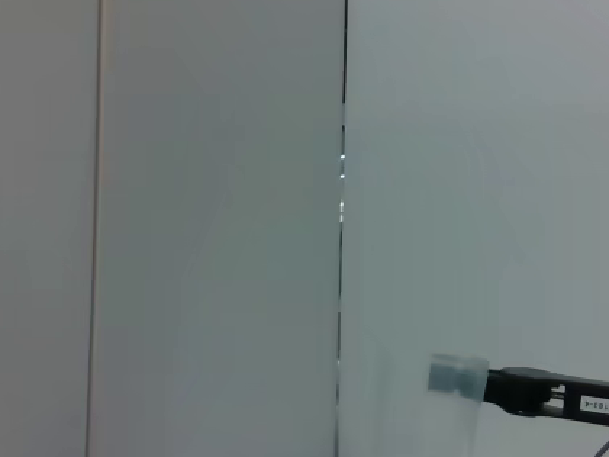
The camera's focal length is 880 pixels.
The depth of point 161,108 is 73.6cm.
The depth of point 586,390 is 59.2cm.
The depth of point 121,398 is 68.7cm.
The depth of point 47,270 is 62.4cm.
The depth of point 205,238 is 78.5cm.
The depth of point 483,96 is 92.8cm.
